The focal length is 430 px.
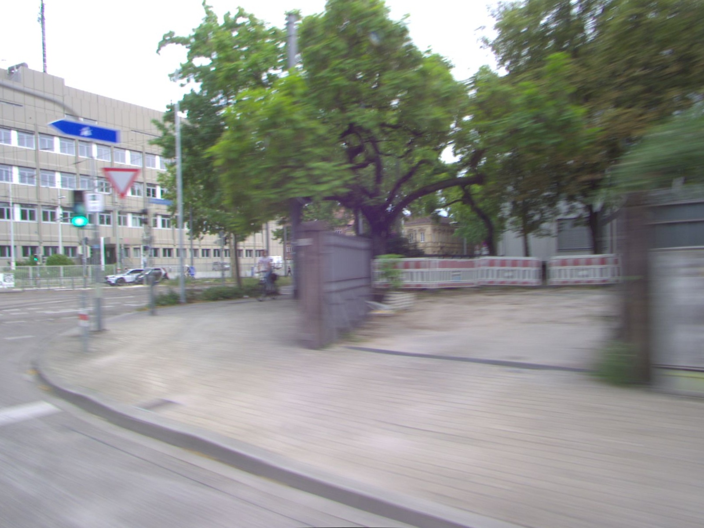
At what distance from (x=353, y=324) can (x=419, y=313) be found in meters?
2.46

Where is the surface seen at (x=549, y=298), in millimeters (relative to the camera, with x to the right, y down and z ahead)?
(5033, 852, 11056)

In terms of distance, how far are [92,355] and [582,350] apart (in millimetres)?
7649

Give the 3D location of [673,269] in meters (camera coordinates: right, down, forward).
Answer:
(3.03, 0.05, 4.10)

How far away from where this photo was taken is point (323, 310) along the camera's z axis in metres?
6.70

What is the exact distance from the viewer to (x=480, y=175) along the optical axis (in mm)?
15474

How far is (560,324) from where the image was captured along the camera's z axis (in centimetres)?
812

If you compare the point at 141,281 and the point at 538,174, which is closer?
the point at 538,174

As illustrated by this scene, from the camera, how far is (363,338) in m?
7.34

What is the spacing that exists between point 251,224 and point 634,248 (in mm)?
9847

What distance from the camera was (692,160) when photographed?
180 inches

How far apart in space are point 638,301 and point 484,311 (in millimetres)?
5234

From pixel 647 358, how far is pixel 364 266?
5.44m

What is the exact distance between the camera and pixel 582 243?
3196 centimetres

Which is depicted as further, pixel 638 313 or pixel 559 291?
pixel 559 291

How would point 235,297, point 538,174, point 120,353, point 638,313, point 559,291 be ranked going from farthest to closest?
point 538,174 → point 235,297 → point 559,291 → point 120,353 → point 638,313

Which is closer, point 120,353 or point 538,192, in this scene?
point 120,353

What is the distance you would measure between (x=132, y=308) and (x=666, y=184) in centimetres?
1639

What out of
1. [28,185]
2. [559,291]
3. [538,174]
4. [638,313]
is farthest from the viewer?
[28,185]

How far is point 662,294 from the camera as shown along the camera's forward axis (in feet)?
14.9

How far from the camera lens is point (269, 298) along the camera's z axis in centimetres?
1723

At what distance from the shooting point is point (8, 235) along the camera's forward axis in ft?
178

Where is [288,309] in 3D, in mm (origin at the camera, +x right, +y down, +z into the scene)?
(-1765, 1242, 12042)
